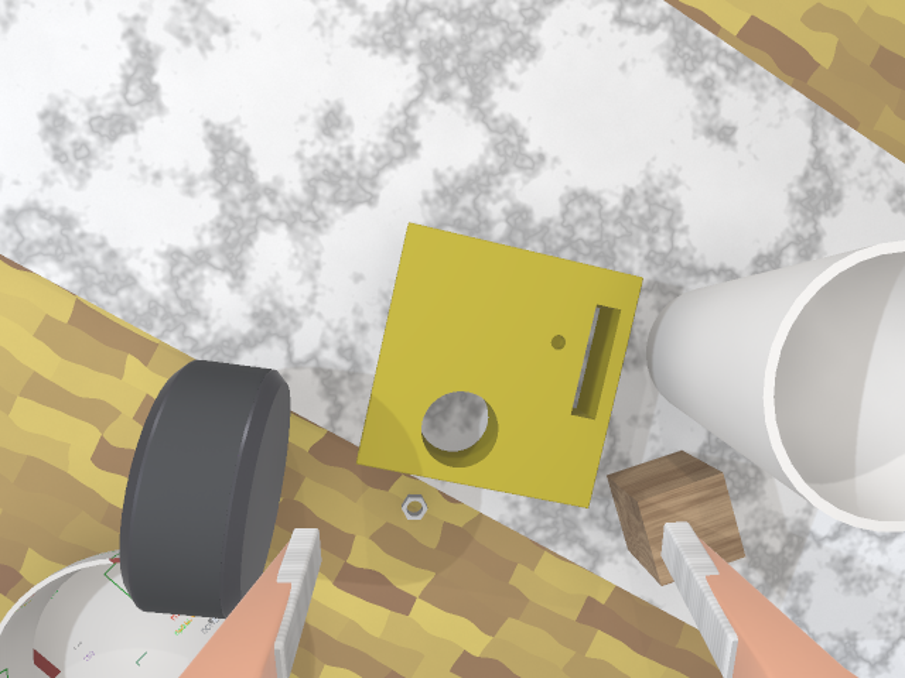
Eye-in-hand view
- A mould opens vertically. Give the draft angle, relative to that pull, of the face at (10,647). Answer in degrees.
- 12°
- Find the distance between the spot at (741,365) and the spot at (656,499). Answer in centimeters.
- 8.3 cm
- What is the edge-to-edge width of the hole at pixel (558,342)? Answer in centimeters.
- 0.6 cm
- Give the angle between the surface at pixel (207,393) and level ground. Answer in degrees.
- 58°
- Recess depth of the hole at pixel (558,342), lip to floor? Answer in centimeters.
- 0.5 cm
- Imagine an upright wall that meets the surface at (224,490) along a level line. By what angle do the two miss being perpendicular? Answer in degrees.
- 16°
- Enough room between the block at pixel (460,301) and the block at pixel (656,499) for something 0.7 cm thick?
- yep
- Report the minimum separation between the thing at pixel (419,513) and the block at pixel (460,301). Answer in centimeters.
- 1.5 cm
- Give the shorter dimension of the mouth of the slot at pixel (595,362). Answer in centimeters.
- 1.0 cm
